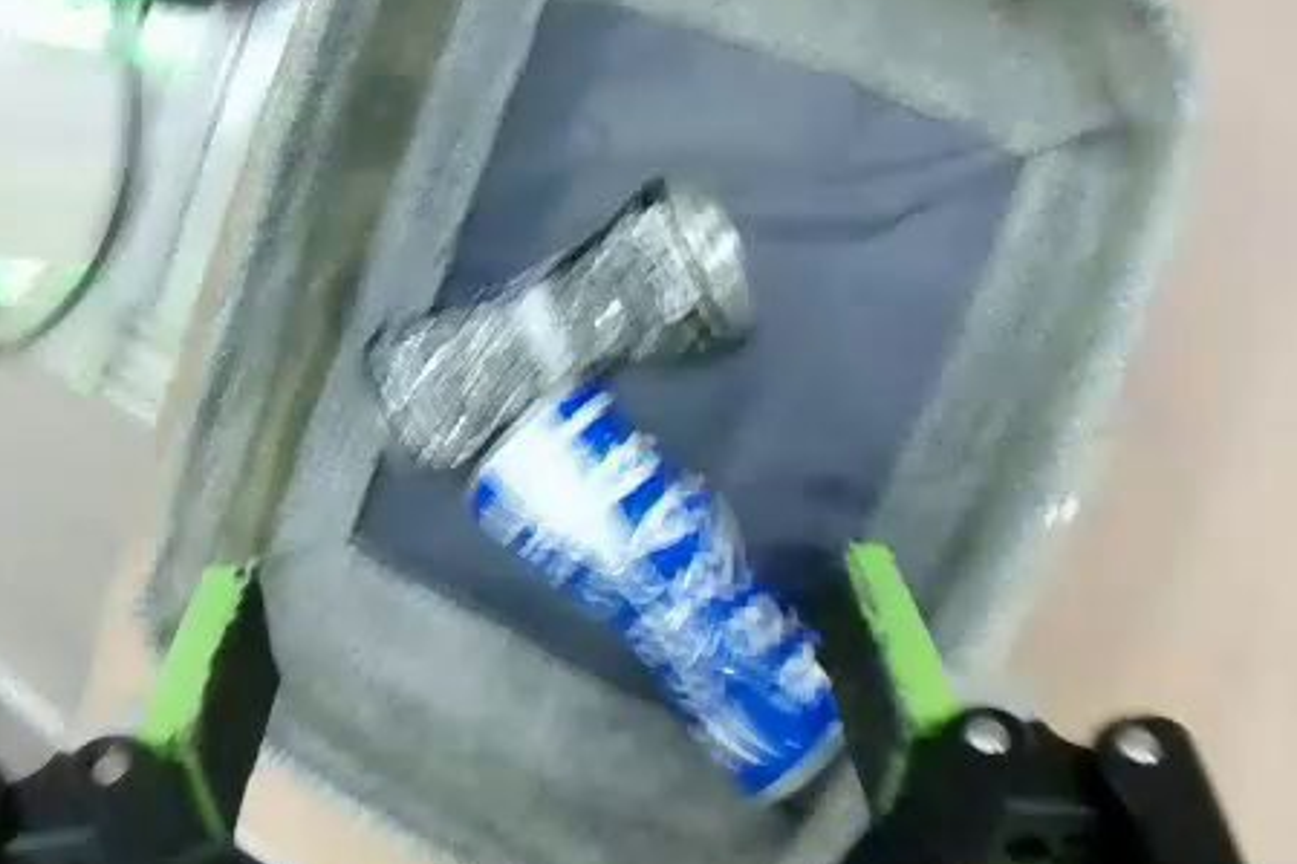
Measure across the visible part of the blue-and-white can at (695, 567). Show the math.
True size ≈ 4.8 cm
Edges: (626, 637), (734, 529)
Apparent size = √((734 - 626)² + (637 - 529)²) = 153 px
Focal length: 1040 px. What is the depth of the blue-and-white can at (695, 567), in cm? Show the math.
Distance from the camera = focal length × true size / apparent size = 1040 × 4.8 / 153 = 32.6 cm
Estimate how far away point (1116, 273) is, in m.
0.226
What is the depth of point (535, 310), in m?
0.324
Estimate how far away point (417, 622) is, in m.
0.363
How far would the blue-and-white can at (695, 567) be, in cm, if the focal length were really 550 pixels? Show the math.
Distance from the camera = focal length × true size / apparent size = 550 × 4.8 / 153 = 17.3 cm
